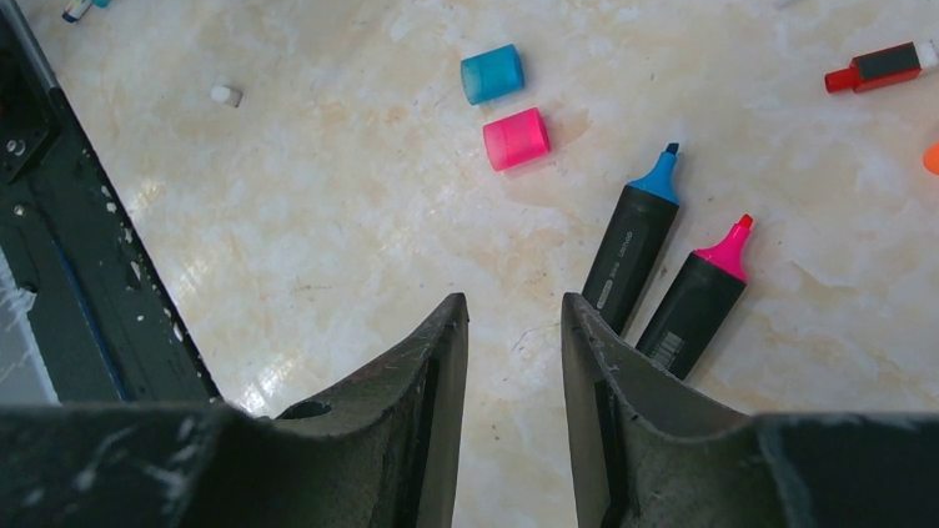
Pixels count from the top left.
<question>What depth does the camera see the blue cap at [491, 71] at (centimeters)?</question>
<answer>29.0 cm</answer>
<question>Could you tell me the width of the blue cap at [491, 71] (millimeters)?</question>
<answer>33 mm</answer>
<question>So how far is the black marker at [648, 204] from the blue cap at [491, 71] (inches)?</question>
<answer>4.5 in</answer>
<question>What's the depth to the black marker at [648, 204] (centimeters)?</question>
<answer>24.7 cm</answer>
